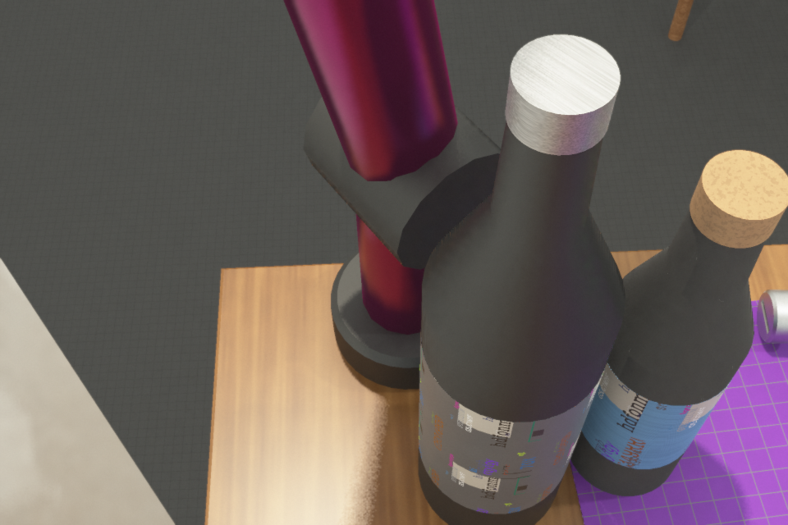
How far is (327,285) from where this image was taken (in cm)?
58.1

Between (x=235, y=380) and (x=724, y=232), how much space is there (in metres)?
0.308

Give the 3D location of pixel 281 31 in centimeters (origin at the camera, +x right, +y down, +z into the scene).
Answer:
(-23.8, -48.7, 203.0)

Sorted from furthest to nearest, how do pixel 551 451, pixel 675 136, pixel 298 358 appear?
pixel 675 136
pixel 298 358
pixel 551 451

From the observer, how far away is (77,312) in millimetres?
1666

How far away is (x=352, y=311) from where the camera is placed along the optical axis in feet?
1.742

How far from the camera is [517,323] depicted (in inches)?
12.88

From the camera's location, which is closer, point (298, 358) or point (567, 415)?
point (567, 415)

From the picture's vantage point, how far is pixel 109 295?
1684 mm

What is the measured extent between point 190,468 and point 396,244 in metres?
1.192

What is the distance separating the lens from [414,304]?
497mm

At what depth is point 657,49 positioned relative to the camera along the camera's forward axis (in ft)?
6.521

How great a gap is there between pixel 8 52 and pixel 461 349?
191.7cm

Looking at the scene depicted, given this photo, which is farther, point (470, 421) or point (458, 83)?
point (458, 83)

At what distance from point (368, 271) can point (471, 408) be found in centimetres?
13.3

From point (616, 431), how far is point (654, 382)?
60mm

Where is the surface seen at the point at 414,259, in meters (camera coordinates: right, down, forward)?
(0.009, -0.001, 0.428)

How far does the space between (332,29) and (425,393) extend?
0.540ft

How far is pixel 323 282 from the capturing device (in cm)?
58.3

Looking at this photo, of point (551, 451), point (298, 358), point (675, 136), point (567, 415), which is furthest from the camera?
point (675, 136)

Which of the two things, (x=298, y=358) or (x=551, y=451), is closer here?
(x=551, y=451)

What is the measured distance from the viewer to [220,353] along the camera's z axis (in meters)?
0.557

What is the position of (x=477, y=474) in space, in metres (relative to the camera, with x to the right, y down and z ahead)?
(0.037, 0.094, 0.425)
